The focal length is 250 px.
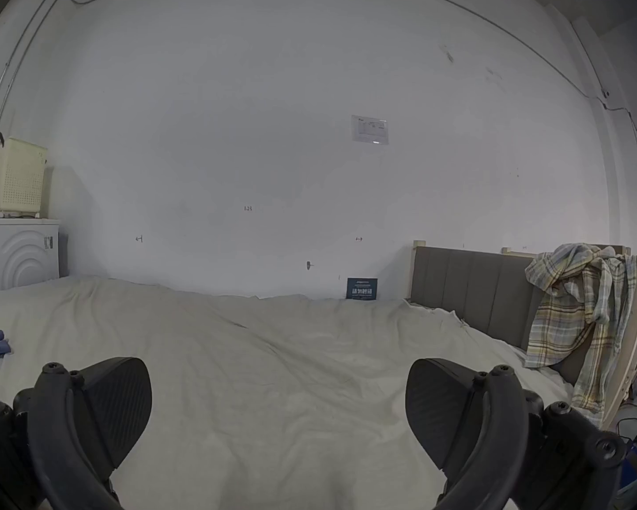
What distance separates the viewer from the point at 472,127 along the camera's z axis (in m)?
1.427

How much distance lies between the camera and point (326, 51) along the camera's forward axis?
1252 millimetres

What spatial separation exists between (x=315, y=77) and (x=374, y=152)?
1.906 ft

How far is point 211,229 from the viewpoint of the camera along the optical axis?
123.6cm

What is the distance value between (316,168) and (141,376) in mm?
1330

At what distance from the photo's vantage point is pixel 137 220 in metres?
1.161

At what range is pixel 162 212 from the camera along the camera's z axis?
1.184 m

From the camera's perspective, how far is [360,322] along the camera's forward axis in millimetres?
934

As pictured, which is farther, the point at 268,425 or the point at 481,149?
the point at 481,149

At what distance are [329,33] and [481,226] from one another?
5.324ft

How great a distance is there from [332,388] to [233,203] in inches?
41.30

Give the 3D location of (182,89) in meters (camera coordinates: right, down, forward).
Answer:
(-0.789, -1.006, 1.132)

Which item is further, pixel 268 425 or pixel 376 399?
pixel 376 399

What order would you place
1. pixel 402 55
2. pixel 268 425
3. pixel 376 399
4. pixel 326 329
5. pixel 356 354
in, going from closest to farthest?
pixel 268 425 → pixel 376 399 → pixel 356 354 → pixel 326 329 → pixel 402 55

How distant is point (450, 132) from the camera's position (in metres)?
1.405

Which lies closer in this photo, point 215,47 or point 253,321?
point 253,321

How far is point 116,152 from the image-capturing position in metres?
1.097

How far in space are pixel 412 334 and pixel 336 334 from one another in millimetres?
255

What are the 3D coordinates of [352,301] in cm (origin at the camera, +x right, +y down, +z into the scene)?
(17.4, 23.1, 123.2)

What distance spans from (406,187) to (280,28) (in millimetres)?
1325

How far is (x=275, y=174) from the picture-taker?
1.270m

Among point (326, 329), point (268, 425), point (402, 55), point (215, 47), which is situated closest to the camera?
point (268, 425)

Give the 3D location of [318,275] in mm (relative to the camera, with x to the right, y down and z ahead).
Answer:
(1, 109, 1342)
